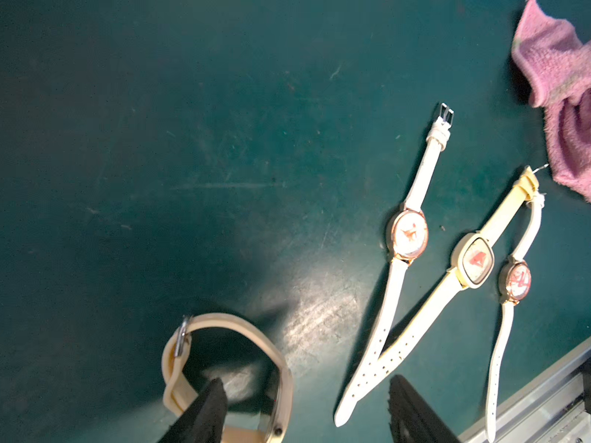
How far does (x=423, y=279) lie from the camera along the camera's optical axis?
0.166m

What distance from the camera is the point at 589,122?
19.8cm

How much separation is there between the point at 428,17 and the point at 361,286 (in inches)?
6.62

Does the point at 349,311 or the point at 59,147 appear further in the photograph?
the point at 349,311

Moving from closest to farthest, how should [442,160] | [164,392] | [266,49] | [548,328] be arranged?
[164,392]
[266,49]
[442,160]
[548,328]

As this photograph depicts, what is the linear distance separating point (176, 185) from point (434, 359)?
0.645ft

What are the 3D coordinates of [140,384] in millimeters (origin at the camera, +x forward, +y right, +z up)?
(114, -72, -71)

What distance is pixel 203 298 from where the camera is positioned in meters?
0.123

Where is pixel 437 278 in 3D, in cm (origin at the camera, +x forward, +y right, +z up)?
(16.9, 10.1, -3.8)

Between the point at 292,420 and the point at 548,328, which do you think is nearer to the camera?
the point at 292,420

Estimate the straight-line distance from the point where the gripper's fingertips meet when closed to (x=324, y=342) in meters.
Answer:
0.054

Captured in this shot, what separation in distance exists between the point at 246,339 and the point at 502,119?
236 mm

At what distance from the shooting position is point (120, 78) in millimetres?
115

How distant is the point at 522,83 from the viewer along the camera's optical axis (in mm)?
196

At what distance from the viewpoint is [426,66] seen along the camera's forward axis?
0.545 feet

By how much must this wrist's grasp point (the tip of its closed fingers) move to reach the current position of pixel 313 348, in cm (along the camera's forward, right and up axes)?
(4.9, 0.6, -1.2)

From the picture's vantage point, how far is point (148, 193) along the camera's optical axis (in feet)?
0.383

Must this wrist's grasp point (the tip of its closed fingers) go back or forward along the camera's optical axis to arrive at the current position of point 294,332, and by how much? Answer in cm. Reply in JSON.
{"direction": "forward", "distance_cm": 4.6}

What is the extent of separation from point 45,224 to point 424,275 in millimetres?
203

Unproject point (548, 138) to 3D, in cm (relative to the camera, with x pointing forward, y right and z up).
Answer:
(20.5, 21.5, 6.6)

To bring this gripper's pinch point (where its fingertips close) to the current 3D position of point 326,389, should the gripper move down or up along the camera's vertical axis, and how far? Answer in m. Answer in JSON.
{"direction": "down", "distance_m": 0.038}

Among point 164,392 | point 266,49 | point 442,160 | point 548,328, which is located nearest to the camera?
point 164,392

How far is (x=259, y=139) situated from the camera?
0.434 ft

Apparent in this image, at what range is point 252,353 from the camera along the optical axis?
128 mm

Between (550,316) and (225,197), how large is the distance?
297mm

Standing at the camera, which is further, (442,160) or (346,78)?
(442,160)

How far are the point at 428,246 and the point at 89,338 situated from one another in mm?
194
